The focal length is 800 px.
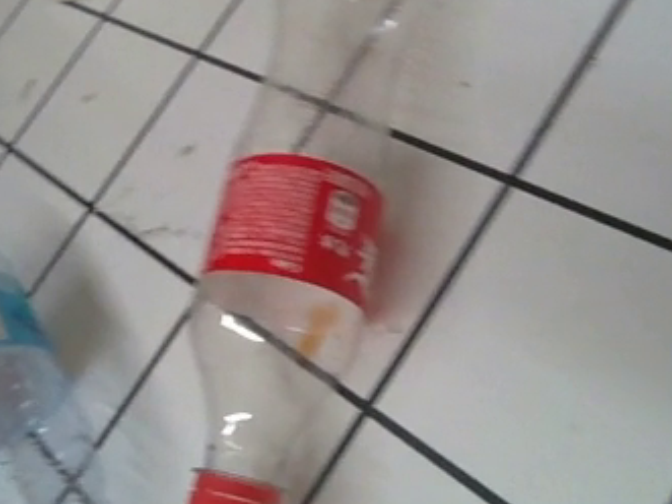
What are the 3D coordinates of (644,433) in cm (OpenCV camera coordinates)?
(9.2, 5.4, 25.2)

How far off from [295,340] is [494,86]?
0.444 ft

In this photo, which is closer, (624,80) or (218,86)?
(624,80)

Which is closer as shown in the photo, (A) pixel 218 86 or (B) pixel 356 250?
(B) pixel 356 250

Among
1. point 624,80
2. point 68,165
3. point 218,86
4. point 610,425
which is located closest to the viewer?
point 610,425

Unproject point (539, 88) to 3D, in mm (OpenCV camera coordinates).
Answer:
(79, -65, 317)

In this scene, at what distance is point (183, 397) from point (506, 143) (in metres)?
0.167

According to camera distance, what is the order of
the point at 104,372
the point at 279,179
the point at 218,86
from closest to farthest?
the point at 279,179, the point at 104,372, the point at 218,86

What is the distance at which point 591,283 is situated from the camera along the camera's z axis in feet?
0.909

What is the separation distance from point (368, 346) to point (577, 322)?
0.250 ft

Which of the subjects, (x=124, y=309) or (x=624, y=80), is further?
(x=124, y=309)

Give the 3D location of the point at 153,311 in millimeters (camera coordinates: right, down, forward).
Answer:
(-84, 27, 365)

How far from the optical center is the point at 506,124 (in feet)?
1.039

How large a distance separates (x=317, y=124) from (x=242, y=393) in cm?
10.2

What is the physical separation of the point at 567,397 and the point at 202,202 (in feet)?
0.623

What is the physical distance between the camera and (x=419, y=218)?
31.8 cm

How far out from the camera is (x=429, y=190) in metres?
0.322

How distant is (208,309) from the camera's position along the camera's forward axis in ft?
0.912

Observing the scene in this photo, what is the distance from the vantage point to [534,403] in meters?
0.270

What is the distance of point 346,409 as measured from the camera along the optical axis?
0.300 metres

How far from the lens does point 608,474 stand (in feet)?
0.826

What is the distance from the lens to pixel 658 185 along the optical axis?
0.916 ft

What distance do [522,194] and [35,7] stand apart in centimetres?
38.8
